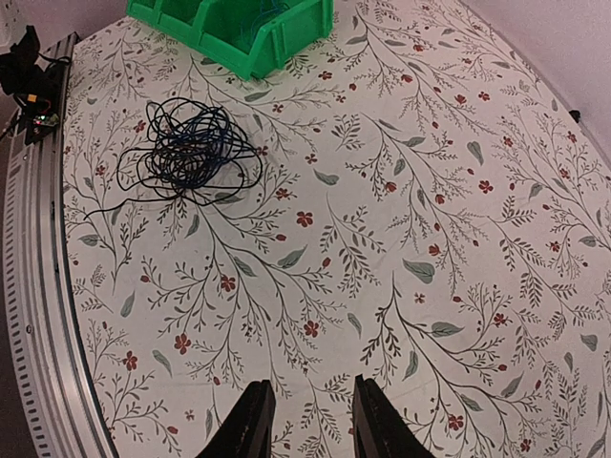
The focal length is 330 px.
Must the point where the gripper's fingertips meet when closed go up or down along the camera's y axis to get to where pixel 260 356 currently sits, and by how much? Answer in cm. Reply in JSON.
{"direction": "down", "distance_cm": 6.3}

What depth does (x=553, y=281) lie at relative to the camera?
0.276m

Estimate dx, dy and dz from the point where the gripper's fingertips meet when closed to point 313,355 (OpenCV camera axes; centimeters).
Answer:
(0.5, 6.0, 17.7)

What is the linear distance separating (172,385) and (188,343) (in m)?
0.045

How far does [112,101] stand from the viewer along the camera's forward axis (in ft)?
1.310

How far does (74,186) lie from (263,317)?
0.997 ft

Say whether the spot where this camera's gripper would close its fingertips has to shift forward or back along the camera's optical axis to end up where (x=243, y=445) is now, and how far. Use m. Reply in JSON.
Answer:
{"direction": "back", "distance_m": 0.030}

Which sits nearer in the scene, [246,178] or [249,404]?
[249,404]

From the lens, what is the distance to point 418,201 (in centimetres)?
31.6

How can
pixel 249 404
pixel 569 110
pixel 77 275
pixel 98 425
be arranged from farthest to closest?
pixel 569 110 → pixel 77 275 → pixel 98 425 → pixel 249 404

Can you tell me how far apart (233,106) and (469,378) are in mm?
393

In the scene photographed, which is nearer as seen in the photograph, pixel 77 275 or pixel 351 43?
pixel 77 275

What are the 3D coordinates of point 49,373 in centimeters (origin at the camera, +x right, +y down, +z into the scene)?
(-29.6, 16.9, 26.5)

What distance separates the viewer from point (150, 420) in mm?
251

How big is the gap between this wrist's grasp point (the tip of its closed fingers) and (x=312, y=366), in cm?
18.7

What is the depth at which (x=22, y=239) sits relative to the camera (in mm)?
326

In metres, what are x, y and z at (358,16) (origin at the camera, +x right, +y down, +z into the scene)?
(0.080, -0.328, 0.431)

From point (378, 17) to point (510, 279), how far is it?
418mm

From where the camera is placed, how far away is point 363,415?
0.082m

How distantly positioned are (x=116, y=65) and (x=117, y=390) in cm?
48.3

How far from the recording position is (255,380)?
0.888ft

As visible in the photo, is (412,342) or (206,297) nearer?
(412,342)

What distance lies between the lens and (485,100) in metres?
0.361

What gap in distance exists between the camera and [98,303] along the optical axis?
295mm

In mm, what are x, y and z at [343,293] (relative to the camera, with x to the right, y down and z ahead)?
(33, 60, 289)

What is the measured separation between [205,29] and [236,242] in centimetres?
29.8

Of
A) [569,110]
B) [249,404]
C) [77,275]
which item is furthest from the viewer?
[569,110]
